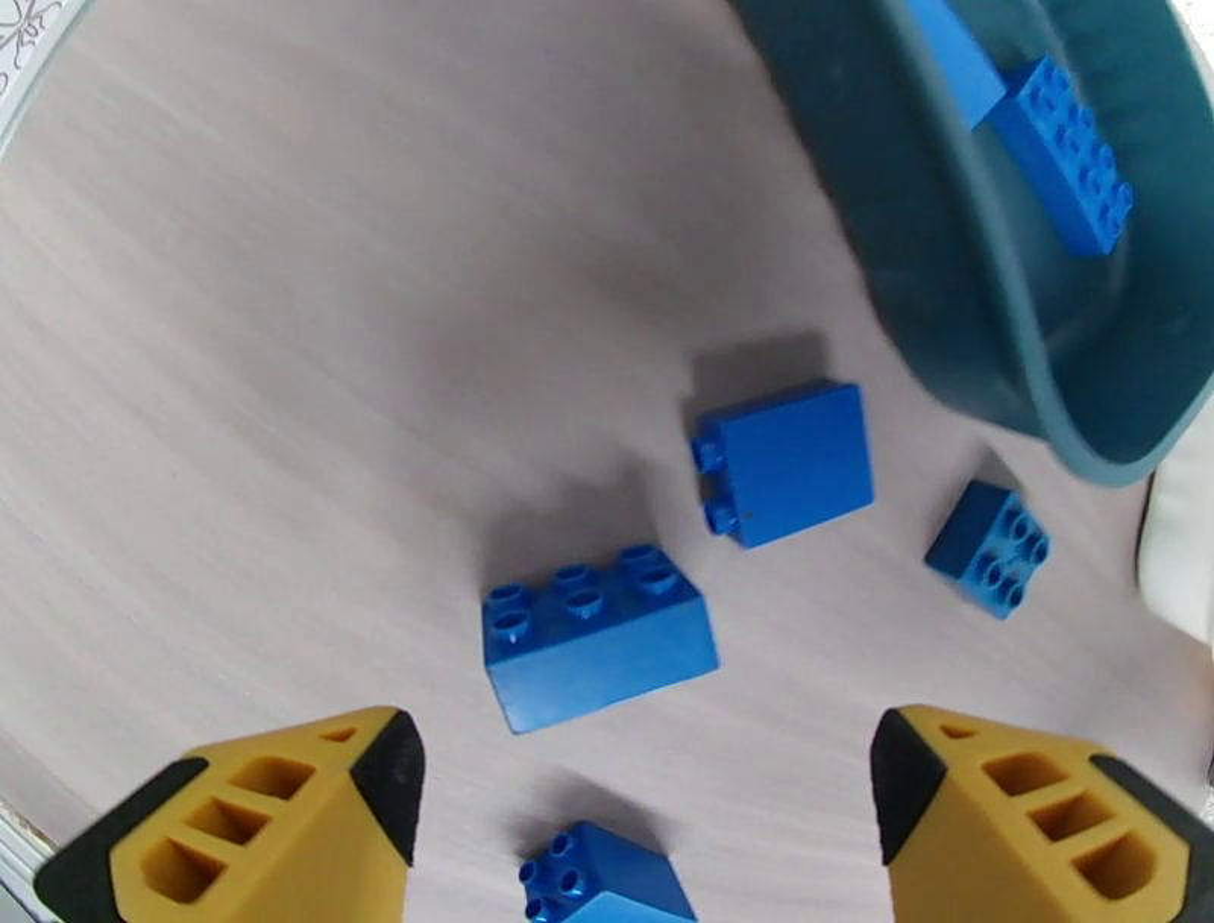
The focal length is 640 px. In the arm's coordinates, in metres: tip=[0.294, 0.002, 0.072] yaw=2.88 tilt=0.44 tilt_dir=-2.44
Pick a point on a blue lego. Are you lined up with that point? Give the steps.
Blue lego: pixel (993, 545)
Spot straight below the gripper: (589, 669)
Error right in the image ~ 0.124 m
Error up in the image ~ 0.012 m
Image right, in the arm's axes = (cos(yaw), sin(yaw)) = (cos(2.88), sin(2.88)) = (-0.966, 0.259)
Image up, in the arm's axes = (-sin(yaw), cos(yaw)) = (-0.259, -0.966)
Move = error right * image right + error up * image up = 0.124 * (-0.966, 0.259) + 0.012 * (-0.259, -0.966) = (-0.123, 0.021) m
New position = tip + move = (0.294, 0.002) + (-0.123, 0.021) = (0.171, 0.023) m
Length of the move = sqrt((-0.123)**2 + 0.021**2) = 0.125 m
Lined up (within 0.02 m)? 0.125 >= 0.02, so no
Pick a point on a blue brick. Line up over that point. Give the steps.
Blue brick: pixel (782, 459)
Spot straight below the gripper: (589, 669)
Error right in the image ~ 0.048 m
Error up in the image ~ 0.040 m
Image right, in the arm's axes = (cos(yaw), sin(yaw)) = (cos(2.88), sin(2.88)) = (-0.966, 0.259)
Image up, in the arm's axes = (-sin(yaw), cos(yaw)) = (-0.259, -0.966)
Move = error right * image right + error up * image up = 0.048 * (-0.966, 0.259) + 0.040 * (-0.259, -0.966) = (-0.057, -0.026) m
New position = tip + move = (0.294, 0.002) + (-0.057, -0.026) = (0.237, -0.024) m
Length of the move = sqrt((-0.057)**2 + (-0.026)**2) = 0.063 m
Lined up before the move (within 0.02 m)? 0.063 >= 0.02, so no
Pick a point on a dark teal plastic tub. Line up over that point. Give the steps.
Dark teal plastic tub: pixel (1059, 348)
Spot straight below the gripper: (589, 669)
Error right in the image ~ 0.172 m
Error up in the image ~ 0.074 m
Image right, in the arm's axes = (cos(yaw), sin(yaw)) = (cos(2.88), sin(2.88)) = (-0.966, 0.259)
Image up, in the arm's axes = (-sin(yaw), cos(yaw)) = (-0.259, -0.966)
Move = error right * image right + error up * image up = 0.172 * (-0.966, 0.259) + 0.074 * (-0.259, -0.966) = (-0.185, -0.027) m
New position = tip + move = (0.294, 0.002) + (-0.185, -0.027) = (0.109, -0.025) m
Length of the move = sqrt((-0.185)**2 + (-0.027)**2) = 0.187 m
Lined up before the move (within 0.02 m)? 0.187 >= 0.02, so no
